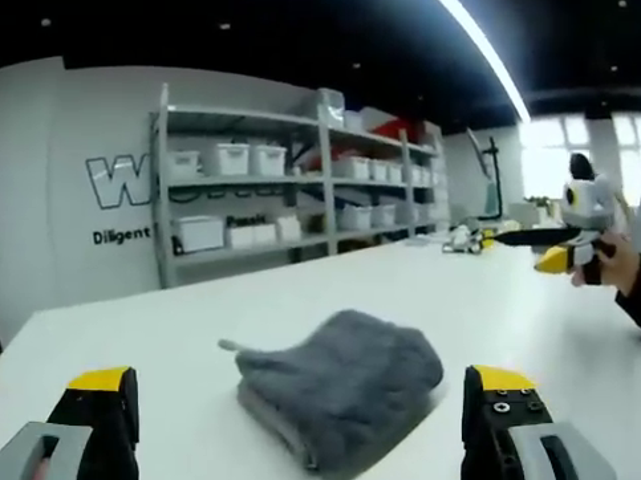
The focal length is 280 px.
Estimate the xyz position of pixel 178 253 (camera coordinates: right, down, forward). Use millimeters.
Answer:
(-1102, 104, 2004)

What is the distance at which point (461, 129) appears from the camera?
5142mm

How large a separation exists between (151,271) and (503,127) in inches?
248.53

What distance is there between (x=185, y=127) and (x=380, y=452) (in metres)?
2.51

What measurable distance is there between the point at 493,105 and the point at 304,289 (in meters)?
5.65

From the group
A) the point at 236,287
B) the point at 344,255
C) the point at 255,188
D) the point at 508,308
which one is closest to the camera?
the point at 508,308

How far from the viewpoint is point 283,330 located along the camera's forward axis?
1.522 feet

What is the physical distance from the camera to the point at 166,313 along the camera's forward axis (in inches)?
21.87

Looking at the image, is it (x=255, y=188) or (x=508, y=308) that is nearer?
(x=508, y=308)

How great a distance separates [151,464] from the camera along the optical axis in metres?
0.15

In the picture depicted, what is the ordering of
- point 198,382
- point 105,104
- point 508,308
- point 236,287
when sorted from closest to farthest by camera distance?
1. point 198,382
2. point 508,308
3. point 236,287
4. point 105,104

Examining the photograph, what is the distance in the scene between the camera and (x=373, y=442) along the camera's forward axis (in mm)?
175

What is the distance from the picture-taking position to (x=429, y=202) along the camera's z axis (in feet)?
15.29

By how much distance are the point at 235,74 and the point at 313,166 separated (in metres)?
1.42

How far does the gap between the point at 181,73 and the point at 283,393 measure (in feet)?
9.96

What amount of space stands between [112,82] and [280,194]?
2.15 meters

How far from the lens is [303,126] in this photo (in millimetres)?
2548

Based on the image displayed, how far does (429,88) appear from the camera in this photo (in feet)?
12.43

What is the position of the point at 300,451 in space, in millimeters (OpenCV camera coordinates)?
(-11, 155, 165)

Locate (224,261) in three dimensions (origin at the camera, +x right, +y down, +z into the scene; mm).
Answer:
(-902, 205, 2565)

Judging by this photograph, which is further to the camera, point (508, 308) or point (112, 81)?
point (112, 81)

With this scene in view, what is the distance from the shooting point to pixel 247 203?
277.3 centimetres

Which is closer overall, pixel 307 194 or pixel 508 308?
pixel 508 308
